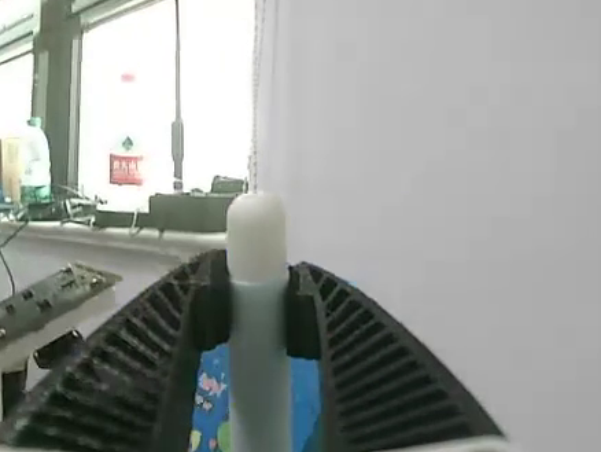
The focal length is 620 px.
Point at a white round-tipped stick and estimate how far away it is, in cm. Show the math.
Pixel: (260, 371)
Opposite edges: (229, 336), (284, 335)
Apparent size = sqrt((284 - 229)^2 + (336 - 335)^2) = 55 px
Physical size ≈ 1.1 cm
Distance from the camera = focal length * physical size / apparent size = 620 * 1.1 / 55 = 12.4 cm
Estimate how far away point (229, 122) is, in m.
0.931
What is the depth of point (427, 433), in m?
0.083
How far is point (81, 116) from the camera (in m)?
1.347
